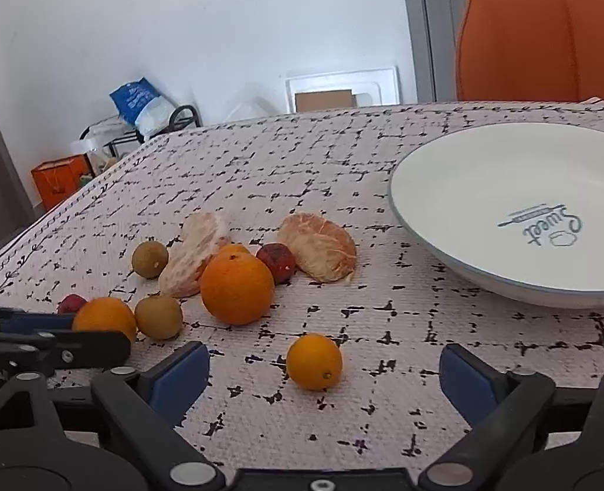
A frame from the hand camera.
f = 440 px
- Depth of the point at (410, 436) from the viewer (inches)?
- About 6.3 inches
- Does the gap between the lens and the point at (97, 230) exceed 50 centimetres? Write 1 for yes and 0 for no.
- 0
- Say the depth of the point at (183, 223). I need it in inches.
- About 13.6 inches
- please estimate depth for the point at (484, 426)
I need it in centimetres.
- About 6.7 centimetres
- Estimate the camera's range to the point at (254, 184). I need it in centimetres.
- About 38.0 centimetres
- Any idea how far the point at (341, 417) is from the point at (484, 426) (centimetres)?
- About 11.7 centimetres
